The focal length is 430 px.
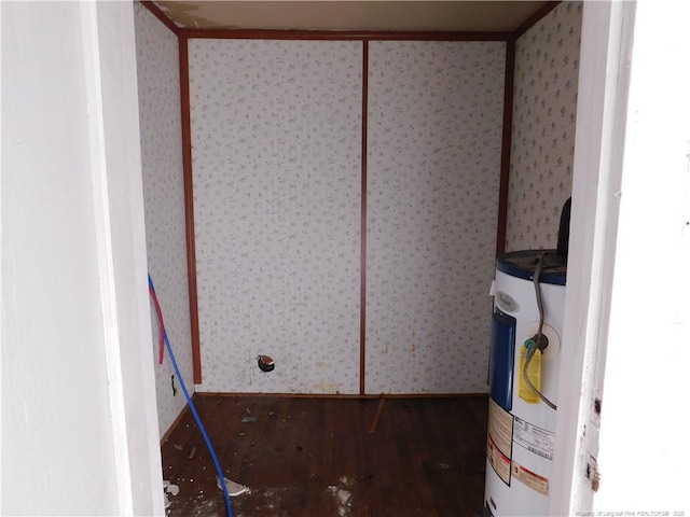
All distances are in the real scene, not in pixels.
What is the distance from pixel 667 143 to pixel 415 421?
2.30m

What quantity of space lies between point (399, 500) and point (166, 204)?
72.7 inches

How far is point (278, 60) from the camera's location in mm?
2545

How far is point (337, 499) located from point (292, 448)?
1.49 feet

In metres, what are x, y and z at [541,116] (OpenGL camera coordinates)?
(1.00, 0.72, -2.21)

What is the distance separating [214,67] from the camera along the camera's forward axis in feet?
8.34

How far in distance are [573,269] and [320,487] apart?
1714mm

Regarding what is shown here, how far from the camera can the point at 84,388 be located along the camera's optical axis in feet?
1.84

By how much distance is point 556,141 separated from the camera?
2064 mm

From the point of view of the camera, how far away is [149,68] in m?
2.11

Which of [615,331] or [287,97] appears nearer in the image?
[615,331]

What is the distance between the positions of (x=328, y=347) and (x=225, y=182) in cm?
121

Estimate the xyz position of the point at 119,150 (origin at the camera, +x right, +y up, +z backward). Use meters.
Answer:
(-0.32, 0.15, -0.61)

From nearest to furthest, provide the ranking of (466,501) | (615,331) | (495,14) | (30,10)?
(30,10) → (615,331) → (466,501) → (495,14)

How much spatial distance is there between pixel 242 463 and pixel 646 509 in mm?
1898

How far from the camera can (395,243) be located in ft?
8.84

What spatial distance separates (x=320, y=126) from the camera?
2.60 m

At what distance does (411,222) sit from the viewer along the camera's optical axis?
8.76 feet

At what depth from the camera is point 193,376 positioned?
2.79 metres

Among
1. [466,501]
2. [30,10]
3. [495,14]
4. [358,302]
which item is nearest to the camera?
[30,10]

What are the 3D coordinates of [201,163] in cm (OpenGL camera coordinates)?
(-87, 57, -262)

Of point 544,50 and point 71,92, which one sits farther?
point 544,50

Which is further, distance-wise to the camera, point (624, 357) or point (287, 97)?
point (287, 97)
